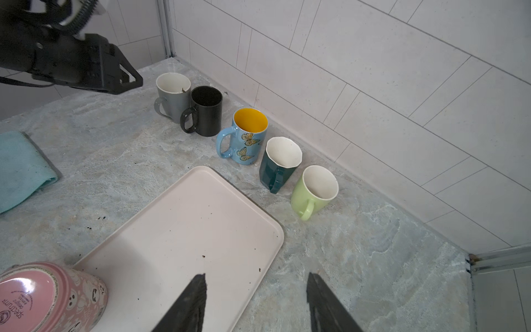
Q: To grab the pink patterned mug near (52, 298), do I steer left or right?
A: left
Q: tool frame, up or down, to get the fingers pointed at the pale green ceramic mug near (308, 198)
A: down
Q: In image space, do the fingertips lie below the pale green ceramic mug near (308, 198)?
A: Yep.
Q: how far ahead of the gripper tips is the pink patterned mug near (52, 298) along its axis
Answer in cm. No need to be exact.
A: 7
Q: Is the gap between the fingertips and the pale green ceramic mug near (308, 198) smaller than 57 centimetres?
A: Yep.
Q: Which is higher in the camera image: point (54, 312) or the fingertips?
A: The fingertips.
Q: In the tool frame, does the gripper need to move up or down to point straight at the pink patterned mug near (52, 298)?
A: down
